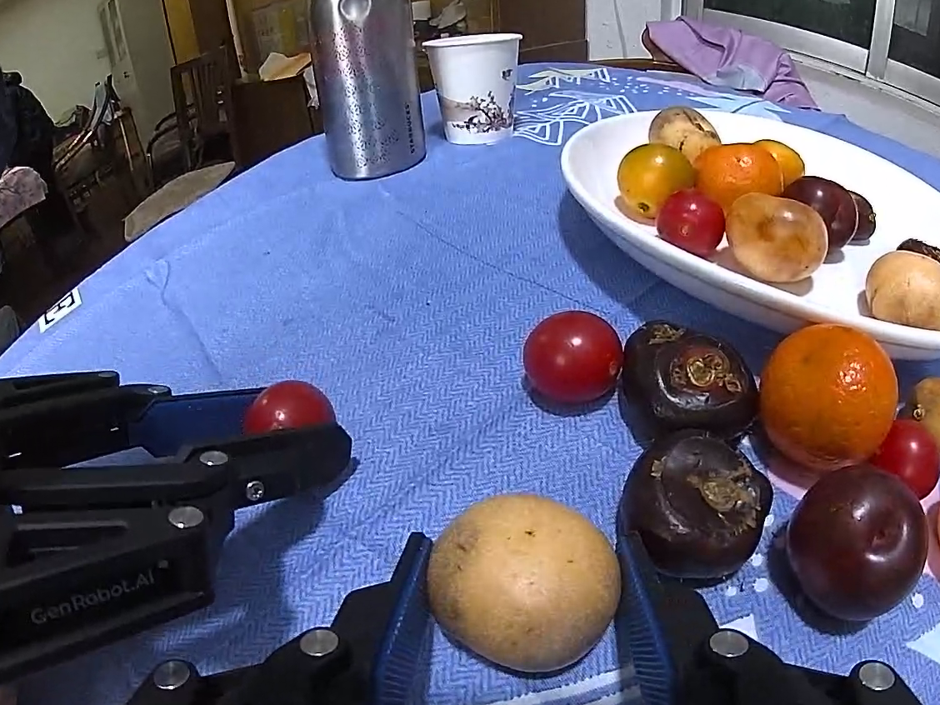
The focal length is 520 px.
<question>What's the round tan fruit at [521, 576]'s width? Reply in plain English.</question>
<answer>I'd estimate 0.042 m.</answer>
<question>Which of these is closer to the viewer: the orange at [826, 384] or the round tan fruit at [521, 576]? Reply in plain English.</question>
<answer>Pretty sure it's the round tan fruit.</answer>
